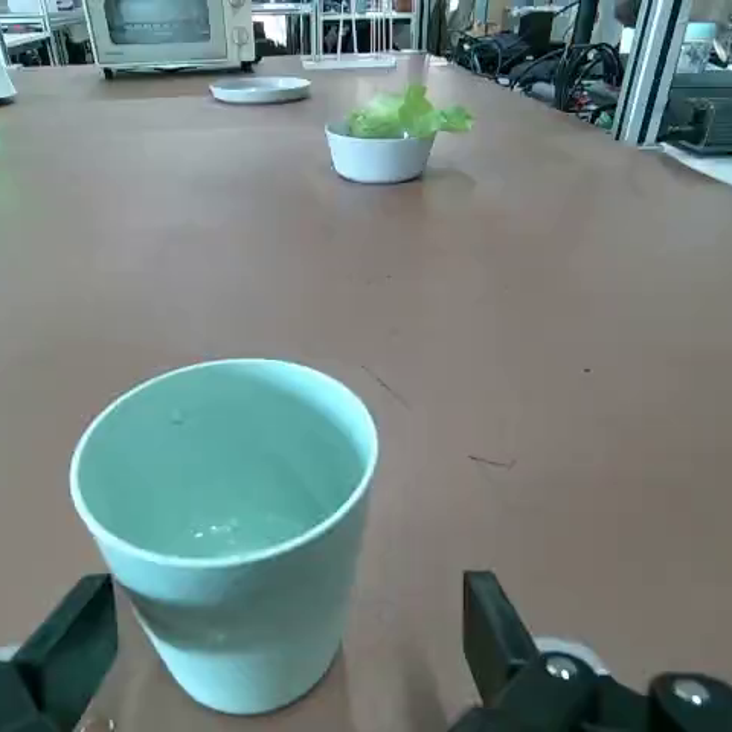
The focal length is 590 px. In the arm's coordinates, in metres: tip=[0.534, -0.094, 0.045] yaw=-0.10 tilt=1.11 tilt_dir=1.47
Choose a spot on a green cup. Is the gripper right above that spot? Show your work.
Green cup: at (227, 517)
Spot straight below the gripper: (301, 676)
Gap right in the picture ≈ -0.026 m
Gap up in the picture ≈ 0.044 m
Picture right, in the arm's axes = (cos(yaw), sin(yaw)) = (cos(-0.10), sin(-0.10)) = (0.995, -0.100)
Picture up, in the arm's axes = (-sin(yaw), cos(yaw)) = (0.100, 0.995)
Move = gap right × picture right + gap up × picture up = -0.026 × (0.995, -0.100) + 0.044 × (0.100, 0.995) = (-0.021, 0.046) m
New position = tip + move = (0.534, -0.094) + (-0.021, 0.046) = (0.513, -0.048) m
Distance to move = √((-0.021)² + 0.046²) = 0.051 m
Lined up (within 0.02 m)? 0.051 ≥ 0.02, so no
